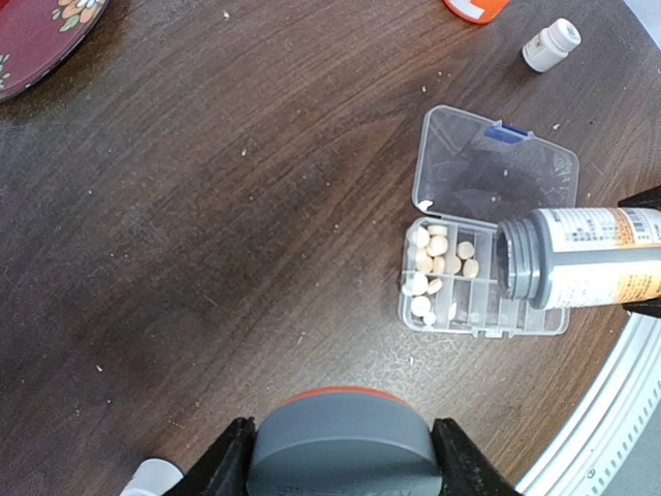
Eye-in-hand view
Of the spot at [222, 175] and the spot at [504, 87], the one sitting further away is the spot at [504, 87].
The z-distance from the camera to the spot at [380, 383] is 0.201 metres.
The depth of the spot at [189, 336] is 0.184 metres.
The camera is separated from the spot at [283, 196] by 0.198 metres.
Relative to the camera, the spot at [421, 203] sits at a depth of 0.209 metres.
The spot at [346, 303] lies at roughly 0.201 metres from the camera.
Straight-line distance, the spot at [346, 303] to the spot at [283, 196]: 0.072 metres.
Going straight from the spot at [504, 87] to the spot at [189, 336] covers 0.286 metres.
